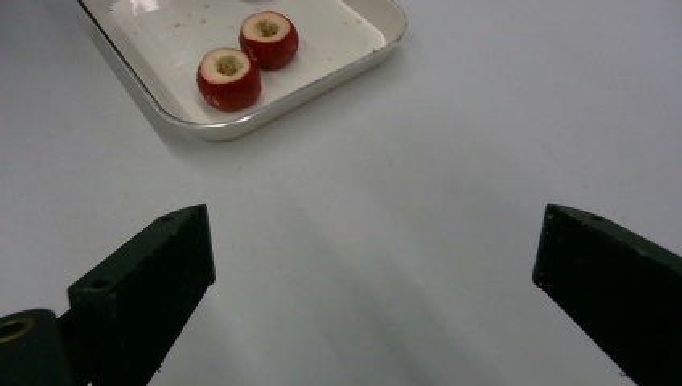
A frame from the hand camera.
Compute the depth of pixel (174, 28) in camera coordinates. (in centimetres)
Around 20.8 cm.
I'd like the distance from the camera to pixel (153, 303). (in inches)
Maybe 2.6 in.
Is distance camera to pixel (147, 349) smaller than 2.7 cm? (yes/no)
No
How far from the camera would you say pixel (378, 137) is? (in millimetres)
Estimated at 183 mm.
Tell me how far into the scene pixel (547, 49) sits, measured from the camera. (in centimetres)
Estimated at 23.3 cm.
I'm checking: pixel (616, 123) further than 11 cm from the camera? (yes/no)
Yes
